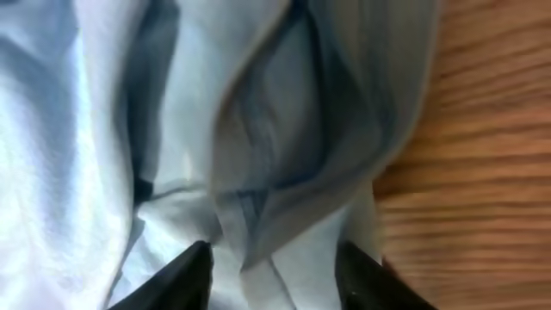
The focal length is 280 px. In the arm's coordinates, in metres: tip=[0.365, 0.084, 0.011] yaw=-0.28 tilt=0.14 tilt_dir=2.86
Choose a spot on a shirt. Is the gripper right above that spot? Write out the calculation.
Shirt: pixel (172, 129)
Spot straight below the gripper: (281, 209)
Offset right in the image: about -0.048 m
Offset up in the image: about 0.031 m
Image right, in the arm's axes = (cos(yaw), sin(yaw)) = (cos(-0.28), sin(-0.28)) = (0.961, -0.276)
Image up, in the arm's axes = (-sin(yaw), cos(yaw)) = (0.276, 0.961)
Move = offset right * image right + offset up * image up = -0.048 * (0.961, -0.276) + 0.031 * (0.276, 0.961) = (-0.038, 0.043) m
Target = tip + move = (0.365, 0.084) + (-0.038, 0.043) = (0.327, 0.127) m
Length of the move = sqrt((-0.038)^2 + 0.043^2) = 0.057 m
Lined up (within 0.02 m)? 0.057 >= 0.02, so no
